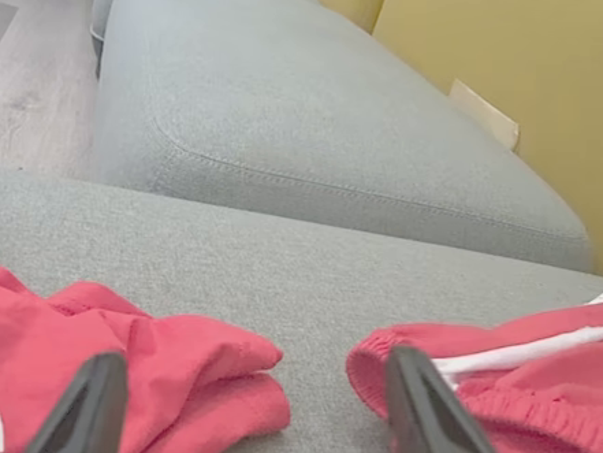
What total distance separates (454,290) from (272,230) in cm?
12.3

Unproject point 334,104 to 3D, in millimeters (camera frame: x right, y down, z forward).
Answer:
(37, -139, 806)

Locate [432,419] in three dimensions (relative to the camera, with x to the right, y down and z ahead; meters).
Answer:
(0.017, 0.025, 0.087)

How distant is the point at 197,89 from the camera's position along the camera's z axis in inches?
29.69

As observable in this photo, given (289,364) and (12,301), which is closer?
(12,301)

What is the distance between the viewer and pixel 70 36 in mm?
2087

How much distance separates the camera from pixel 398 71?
1177 mm

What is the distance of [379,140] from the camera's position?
0.77 meters

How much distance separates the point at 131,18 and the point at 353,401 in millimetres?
983

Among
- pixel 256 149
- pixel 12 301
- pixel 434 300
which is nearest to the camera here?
pixel 12 301

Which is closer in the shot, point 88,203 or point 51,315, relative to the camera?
point 51,315

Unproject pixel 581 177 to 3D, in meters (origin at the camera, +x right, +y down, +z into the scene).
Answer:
(0.372, -0.063, 0.930)

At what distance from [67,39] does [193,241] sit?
1876mm

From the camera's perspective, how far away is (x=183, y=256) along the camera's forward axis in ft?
1.19

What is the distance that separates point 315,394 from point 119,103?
0.62 meters

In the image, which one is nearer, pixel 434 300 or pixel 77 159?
pixel 434 300

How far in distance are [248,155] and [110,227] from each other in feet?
1.01

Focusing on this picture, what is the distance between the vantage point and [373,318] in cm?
35.8

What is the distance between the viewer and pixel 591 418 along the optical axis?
0.23m

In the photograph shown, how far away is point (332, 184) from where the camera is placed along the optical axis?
684 millimetres

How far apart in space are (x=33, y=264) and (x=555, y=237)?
0.63m

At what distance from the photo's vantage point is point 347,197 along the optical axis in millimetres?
688

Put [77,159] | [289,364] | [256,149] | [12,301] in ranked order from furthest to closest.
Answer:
1. [77,159]
2. [256,149]
3. [289,364]
4. [12,301]
